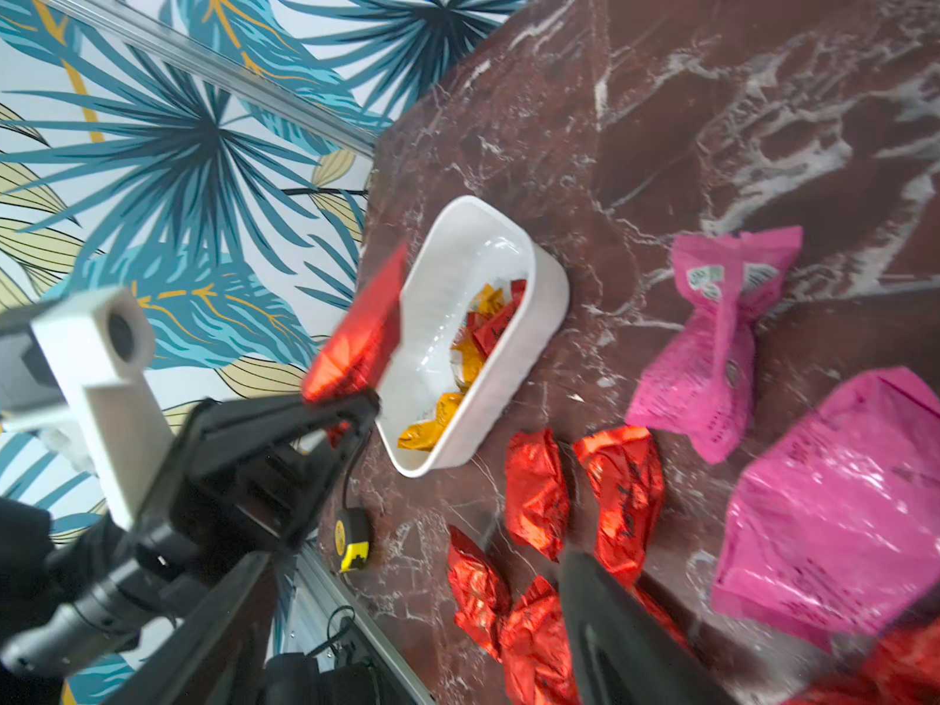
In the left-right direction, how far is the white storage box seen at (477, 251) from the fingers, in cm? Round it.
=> About 7 cm right, I think.
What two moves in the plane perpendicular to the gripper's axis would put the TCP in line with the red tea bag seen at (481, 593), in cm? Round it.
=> Go 5 cm right and 23 cm down.
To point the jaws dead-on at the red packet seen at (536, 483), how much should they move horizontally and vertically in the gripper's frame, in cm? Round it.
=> You'd move 9 cm right and 13 cm down.
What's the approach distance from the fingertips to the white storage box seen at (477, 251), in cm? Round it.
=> The white storage box seen at (477, 251): 37 cm.
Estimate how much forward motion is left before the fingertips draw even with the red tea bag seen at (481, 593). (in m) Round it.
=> 0.15 m from the fingertips.
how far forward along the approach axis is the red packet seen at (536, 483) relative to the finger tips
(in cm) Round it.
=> 17 cm in the pointing direction.
